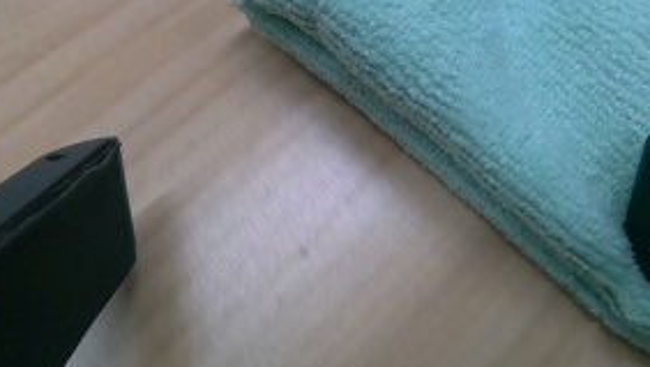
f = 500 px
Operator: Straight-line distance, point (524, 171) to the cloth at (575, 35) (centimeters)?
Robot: 2.9 cm
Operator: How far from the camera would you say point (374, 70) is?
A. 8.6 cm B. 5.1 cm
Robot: A.
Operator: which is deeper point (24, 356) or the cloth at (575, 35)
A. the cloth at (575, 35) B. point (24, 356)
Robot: A.
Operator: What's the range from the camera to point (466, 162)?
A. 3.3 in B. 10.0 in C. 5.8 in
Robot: A.
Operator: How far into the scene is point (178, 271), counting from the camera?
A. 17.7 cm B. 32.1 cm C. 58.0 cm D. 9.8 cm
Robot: D.
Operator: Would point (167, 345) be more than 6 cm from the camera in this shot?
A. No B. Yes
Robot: B.
